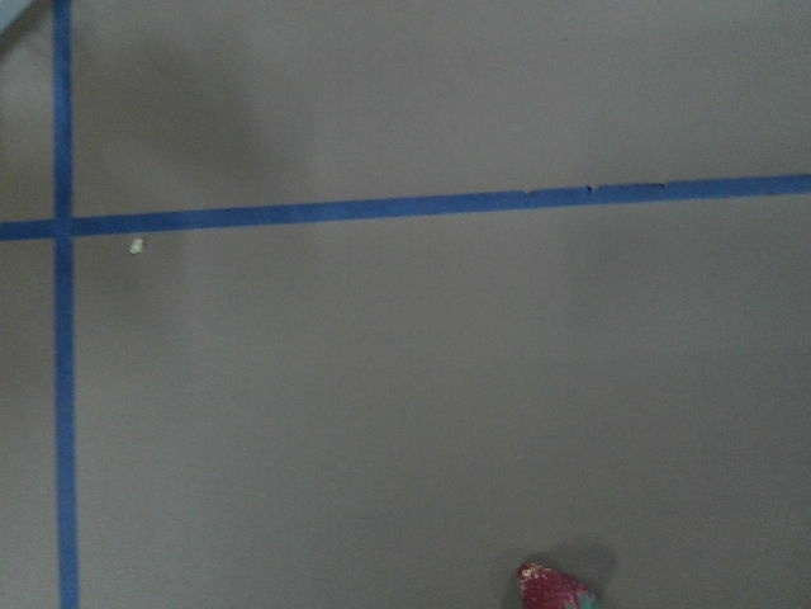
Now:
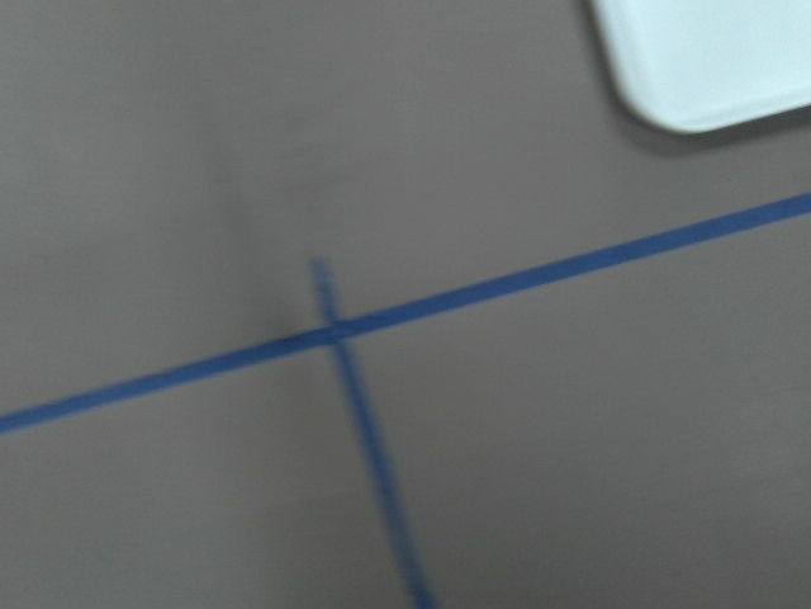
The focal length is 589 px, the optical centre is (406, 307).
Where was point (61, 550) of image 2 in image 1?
[471, 353]
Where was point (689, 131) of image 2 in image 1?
out of view
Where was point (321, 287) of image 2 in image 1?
out of view
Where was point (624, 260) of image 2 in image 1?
out of view
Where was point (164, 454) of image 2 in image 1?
[615, 270]
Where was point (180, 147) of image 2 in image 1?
out of view
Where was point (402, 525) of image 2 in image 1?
out of view
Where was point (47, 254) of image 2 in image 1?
[532, 28]
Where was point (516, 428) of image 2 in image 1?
out of view
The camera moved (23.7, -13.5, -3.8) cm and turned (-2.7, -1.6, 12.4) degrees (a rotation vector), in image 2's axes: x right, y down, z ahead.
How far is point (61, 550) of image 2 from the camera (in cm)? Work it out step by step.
Same point in image 1: (471, 353)
Lens distortion: small
Corrected for the turn = (471, 353) rotated by (2.7, 1.6, -12.4) degrees = (493, 309)
Shift in x = 493 - 61 = 432 px
Pixels from centre = 493 - 406 = 87 px
Depth = (focal length * move right - pixels from centre * move ahead) / shift = (589 * 23.7 - 87 * (-3.8)) / 432 = (13959.3 - (-330.6)) / 432 = 14289.9 / 432 = 33.1 cm
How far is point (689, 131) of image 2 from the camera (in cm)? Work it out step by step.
Same point in image 1: out of view, so can't triangulate
Estimated depth ≈ 30.2 cm
